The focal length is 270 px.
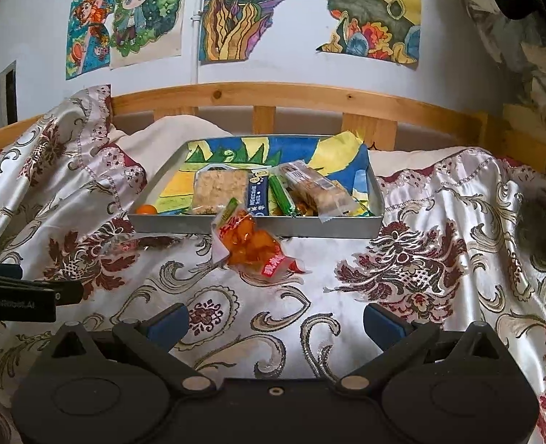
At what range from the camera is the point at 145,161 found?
0.488m

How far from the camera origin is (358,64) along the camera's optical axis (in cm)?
51.9

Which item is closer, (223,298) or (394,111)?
(223,298)

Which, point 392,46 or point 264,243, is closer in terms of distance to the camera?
point 264,243

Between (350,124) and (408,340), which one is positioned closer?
(408,340)

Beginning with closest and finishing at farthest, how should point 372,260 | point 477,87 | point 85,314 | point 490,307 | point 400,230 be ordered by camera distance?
point 490,307, point 85,314, point 372,260, point 400,230, point 477,87

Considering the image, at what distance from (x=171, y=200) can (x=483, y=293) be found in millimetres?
453

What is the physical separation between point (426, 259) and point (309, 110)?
0.406m

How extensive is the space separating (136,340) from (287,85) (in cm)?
55.3

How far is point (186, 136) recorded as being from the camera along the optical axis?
1.770 feet

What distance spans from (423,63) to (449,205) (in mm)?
416

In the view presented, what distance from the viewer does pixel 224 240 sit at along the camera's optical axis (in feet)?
0.959

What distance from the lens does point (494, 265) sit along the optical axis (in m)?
0.223

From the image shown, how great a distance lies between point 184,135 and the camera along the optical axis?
539 mm

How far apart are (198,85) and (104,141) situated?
245mm

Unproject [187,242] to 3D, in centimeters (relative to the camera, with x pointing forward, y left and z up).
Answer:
(33.2, 10.9, -2.5)

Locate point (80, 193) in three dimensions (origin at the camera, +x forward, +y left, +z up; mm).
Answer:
(347, 304, 51)

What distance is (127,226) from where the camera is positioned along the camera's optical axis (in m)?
0.373

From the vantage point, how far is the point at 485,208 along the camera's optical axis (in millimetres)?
276

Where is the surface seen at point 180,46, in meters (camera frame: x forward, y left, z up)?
(0.565, 0.238, 0.461)

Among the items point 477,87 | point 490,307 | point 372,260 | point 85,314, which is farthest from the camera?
point 477,87

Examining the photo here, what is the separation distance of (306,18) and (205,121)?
1.118ft

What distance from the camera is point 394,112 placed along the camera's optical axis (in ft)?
1.602
